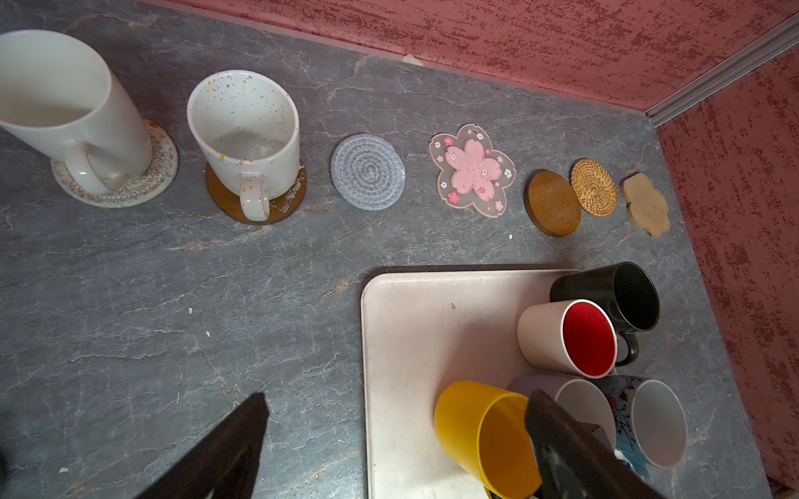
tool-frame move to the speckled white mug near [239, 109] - left by 16.4 cm / up by 7.6 cm / forward by 26.2 cm
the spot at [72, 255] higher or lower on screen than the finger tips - higher
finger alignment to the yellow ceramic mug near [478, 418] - right by 7.7 cm / down by 16.4 cm
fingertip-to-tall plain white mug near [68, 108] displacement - left by 30.7 cm / up by 7.9 cm / forward by 22.7 cm
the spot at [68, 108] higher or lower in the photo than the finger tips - higher
